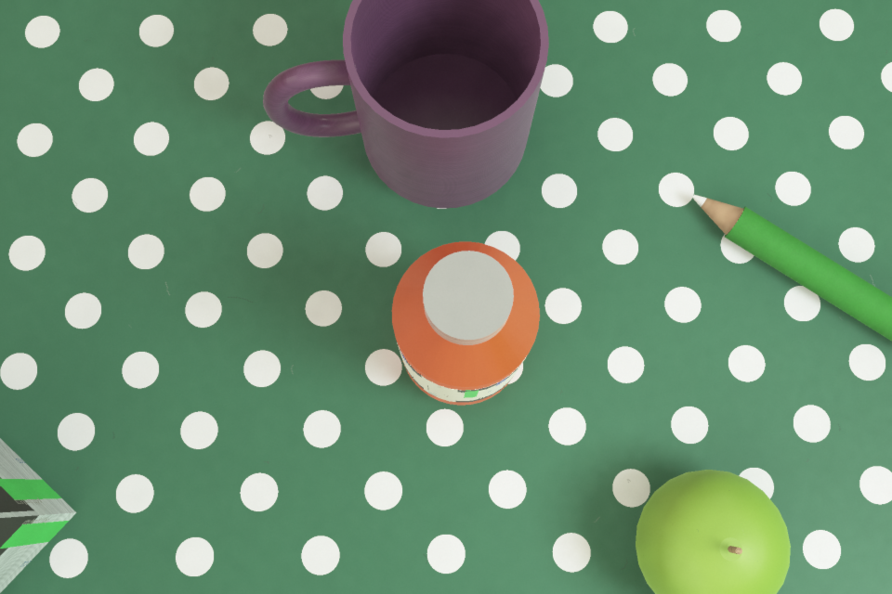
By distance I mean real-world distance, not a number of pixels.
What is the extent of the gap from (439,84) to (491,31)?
0.043 meters

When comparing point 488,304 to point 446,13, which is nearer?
point 488,304

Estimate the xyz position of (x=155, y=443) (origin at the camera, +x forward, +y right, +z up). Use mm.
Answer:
(434, -126, -64)

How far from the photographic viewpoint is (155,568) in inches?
16.70

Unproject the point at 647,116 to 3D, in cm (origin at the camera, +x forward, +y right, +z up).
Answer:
(46.3, 9.4, 8.4)

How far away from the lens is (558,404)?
438 millimetres

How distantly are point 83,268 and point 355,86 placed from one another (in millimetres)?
167

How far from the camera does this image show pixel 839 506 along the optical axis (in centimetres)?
43.0

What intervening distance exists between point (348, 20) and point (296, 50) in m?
0.104

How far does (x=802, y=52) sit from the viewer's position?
47.0 centimetres

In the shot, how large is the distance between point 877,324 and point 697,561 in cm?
14.1

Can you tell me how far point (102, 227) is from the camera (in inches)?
17.81

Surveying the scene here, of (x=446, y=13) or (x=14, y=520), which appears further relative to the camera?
(x=446, y=13)

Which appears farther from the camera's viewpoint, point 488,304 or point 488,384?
point 488,384

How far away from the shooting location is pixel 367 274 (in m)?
0.449

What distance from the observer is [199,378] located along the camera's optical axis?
440mm

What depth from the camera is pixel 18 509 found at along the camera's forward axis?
0.376 meters
